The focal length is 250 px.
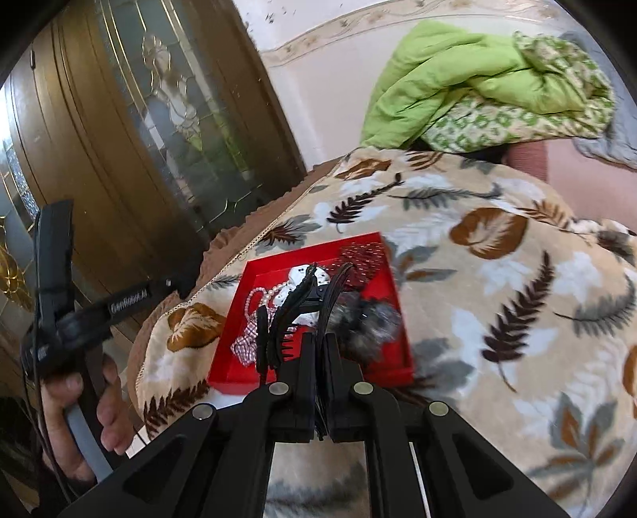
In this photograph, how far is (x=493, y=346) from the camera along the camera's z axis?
0.706 feet

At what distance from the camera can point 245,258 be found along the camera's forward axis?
1.621 ft

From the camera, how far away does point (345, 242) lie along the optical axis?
0.39 metres

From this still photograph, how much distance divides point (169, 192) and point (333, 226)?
600mm

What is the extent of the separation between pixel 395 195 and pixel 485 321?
1.040 feet

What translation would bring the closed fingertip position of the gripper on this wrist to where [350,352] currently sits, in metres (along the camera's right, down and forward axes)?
(0.034, 0.037, 0.097)

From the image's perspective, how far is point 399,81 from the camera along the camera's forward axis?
17.86 inches

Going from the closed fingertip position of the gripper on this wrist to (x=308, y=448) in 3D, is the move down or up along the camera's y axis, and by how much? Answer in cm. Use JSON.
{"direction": "down", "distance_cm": 13.5}

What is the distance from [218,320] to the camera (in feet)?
1.25

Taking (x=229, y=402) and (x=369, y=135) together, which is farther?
(x=369, y=135)

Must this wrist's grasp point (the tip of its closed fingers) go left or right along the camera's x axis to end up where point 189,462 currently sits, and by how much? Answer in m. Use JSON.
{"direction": "left", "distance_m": 0.031}

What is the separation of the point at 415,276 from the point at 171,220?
776mm

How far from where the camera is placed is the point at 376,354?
222 millimetres

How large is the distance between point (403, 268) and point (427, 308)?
8.3cm

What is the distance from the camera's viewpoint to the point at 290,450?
0.663 feet

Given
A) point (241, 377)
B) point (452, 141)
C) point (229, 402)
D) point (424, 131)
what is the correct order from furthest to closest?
point (424, 131)
point (452, 141)
point (241, 377)
point (229, 402)

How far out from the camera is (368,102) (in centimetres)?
72.5

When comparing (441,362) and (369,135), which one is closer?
(441,362)

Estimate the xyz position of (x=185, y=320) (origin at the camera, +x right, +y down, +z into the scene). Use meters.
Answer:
(-0.223, 0.077, 0.380)

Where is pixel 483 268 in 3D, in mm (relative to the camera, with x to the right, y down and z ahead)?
(245, -11, 293)

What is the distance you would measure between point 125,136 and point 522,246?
1.04m

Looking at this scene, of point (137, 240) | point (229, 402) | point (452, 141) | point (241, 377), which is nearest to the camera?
point (229, 402)

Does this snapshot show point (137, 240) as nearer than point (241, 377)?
No

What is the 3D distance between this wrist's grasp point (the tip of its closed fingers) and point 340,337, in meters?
0.12

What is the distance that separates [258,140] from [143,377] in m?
0.92

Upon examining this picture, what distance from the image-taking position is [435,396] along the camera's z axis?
204mm

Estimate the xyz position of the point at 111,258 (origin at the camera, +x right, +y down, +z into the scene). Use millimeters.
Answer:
(-659, -59, 595)
